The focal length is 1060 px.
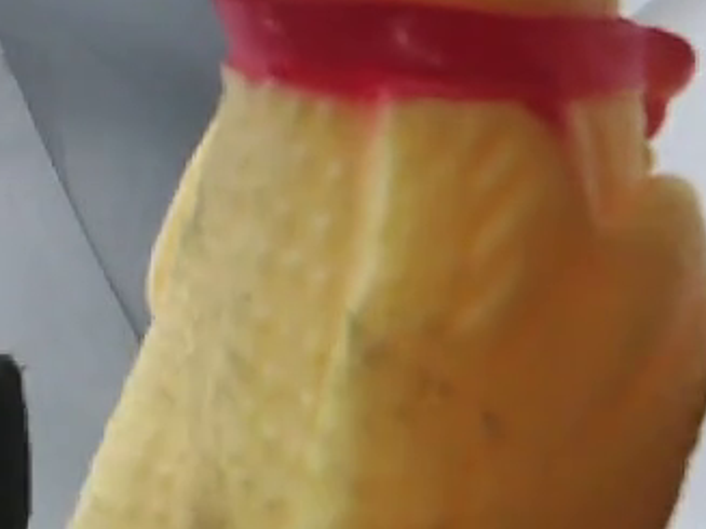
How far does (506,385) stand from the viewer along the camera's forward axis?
8.7 cm

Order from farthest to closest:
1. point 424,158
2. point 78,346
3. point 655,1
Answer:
point 78,346
point 655,1
point 424,158

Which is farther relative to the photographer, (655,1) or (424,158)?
(655,1)

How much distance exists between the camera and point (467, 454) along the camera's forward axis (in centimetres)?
8.7

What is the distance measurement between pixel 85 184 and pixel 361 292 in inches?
26.45

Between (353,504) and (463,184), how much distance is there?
1.06 inches

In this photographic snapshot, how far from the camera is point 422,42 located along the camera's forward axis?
84 mm

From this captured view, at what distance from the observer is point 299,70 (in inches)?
3.44

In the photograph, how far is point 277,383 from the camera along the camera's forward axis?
0.295ft

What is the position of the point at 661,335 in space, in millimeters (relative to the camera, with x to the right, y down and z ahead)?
(27, 6, 94)

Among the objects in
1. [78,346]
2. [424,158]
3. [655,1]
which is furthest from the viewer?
[78,346]

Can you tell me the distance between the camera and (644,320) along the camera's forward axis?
0.093 metres

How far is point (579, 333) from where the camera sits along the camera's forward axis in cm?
9.0

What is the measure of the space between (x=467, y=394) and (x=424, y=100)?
24 millimetres

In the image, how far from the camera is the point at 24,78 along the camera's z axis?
71.1 cm

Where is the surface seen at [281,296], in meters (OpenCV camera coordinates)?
(-0.006, 0.003, 0.090)

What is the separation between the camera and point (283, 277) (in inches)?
3.53

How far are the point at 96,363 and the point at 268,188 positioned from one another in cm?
65.7

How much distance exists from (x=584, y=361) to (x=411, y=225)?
0.063 feet

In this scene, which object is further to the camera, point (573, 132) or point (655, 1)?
point (655, 1)

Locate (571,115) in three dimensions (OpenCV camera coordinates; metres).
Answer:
(0.018, -0.013, 0.089)

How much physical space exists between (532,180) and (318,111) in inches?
0.73
